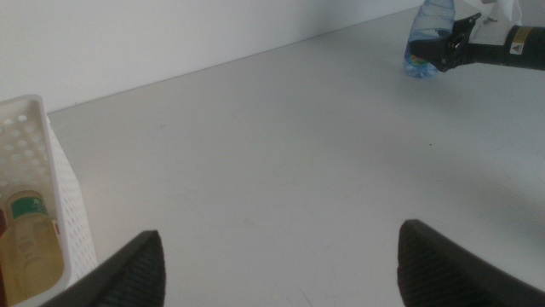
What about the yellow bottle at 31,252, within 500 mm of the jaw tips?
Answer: yes
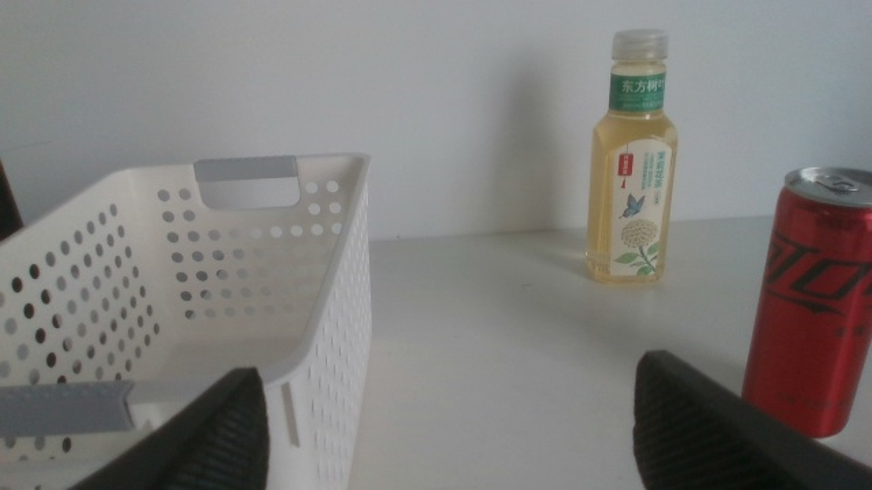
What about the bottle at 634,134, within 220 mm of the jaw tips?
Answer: no
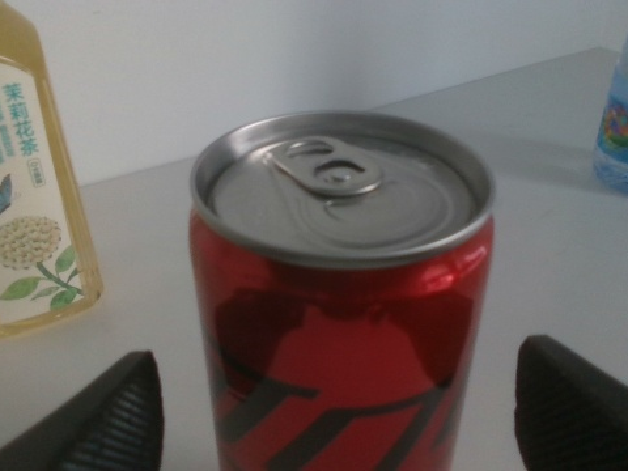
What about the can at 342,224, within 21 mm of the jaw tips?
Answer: no
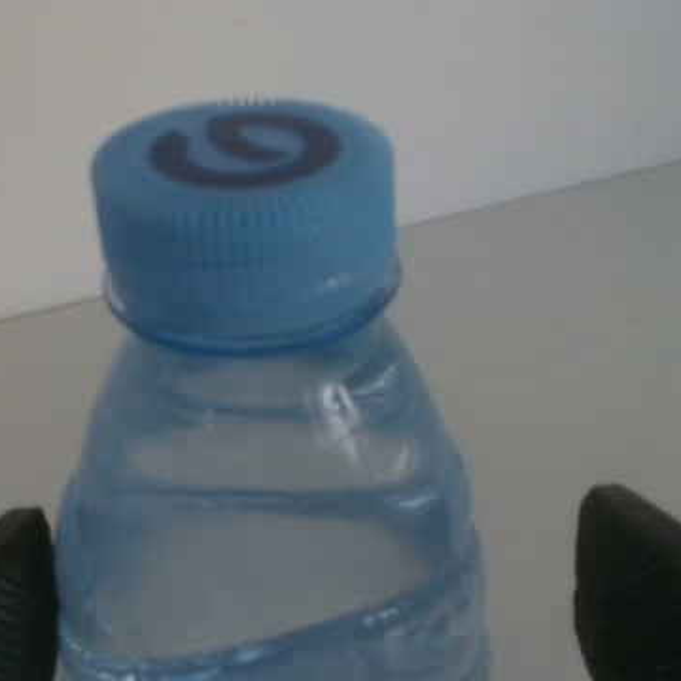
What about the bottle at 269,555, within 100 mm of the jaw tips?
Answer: no
